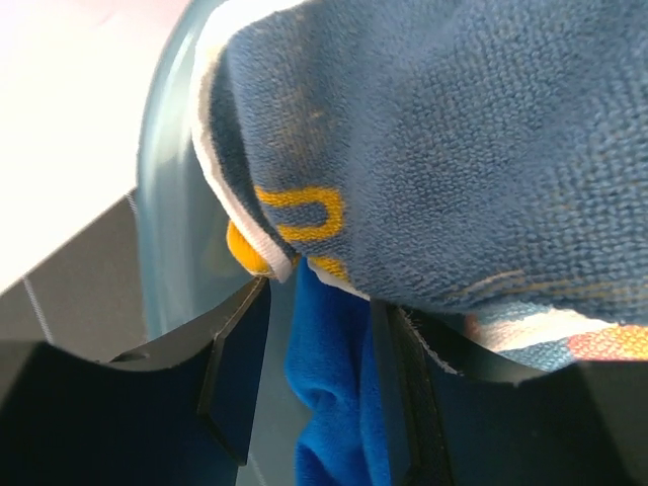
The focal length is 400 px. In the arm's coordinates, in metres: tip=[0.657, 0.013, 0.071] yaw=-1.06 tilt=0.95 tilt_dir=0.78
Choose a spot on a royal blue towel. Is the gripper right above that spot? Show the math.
Royal blue towel: pixel (331, 374)
Spot straight below the gripper: (320, 289)
Error right in the picture ≈ 0.006 m
Error up in the picture ≈ -0.031 m
Picture right, in the arm's axes = (cos(yaw), sin(yaw)) = (cos(-1.06), sin(-1.06)) = (0.489, -0.872)
Picture up, in the arm's axes = (-sin(yaw), cos(yaw)) = (0.872, 0.489)
Move = error right · picture right + error up · picture up = 0.006 · (0.489, -0.872) + (-0.031) · (0.872, 0.489) = (-0.024, -0.020) m
Target = tip + move = (0.657, 0.013) + (-0.024, -0.020) = (0.633, -0.007) m
Distance to move = √((-0.024)² + (-0.020)²) = 0.031 m
Lined up (within 0.02 m)? 0.031 ≥ 0.02, so no
